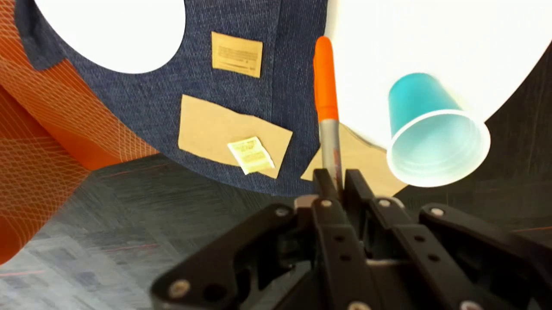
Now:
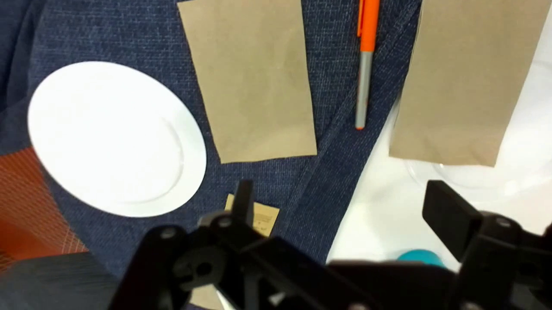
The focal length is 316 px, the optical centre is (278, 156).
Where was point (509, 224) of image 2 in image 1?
on the gripper
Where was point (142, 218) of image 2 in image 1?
[146, 74]
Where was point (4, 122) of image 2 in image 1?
[42, 35]
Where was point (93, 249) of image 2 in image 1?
[117, 112]
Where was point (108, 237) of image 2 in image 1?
[125, 99]
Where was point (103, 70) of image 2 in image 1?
out of view
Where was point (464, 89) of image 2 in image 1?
out of view
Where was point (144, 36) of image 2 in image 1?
out of view
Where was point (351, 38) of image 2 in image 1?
out of view
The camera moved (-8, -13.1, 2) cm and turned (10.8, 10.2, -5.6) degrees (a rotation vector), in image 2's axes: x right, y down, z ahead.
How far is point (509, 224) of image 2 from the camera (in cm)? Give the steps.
Match in image 1: it moves with the camera, so can't triangulate
Depth by eye ≈ 11.3 cm
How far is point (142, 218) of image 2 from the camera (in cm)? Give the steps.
Match in image 1: (146, 74)
Lens distortion: small
With the camera's turn undone = (146, 74) rotated by (-10.8, -10.2, 5.6) degrees = (87, 115)
Disparity in y = 115 − 218 = -103 px
Pixels from centre = 115 − 156 = -41 px
Depth = (focal length × move down − pixels from centre × move ahead) / disparity = (316 × (-13.1) − (-41) × 2) / (-103) = (-4139.6 − (-82)) / (-103) = -4057.6 / (-103) = 39.4 cm
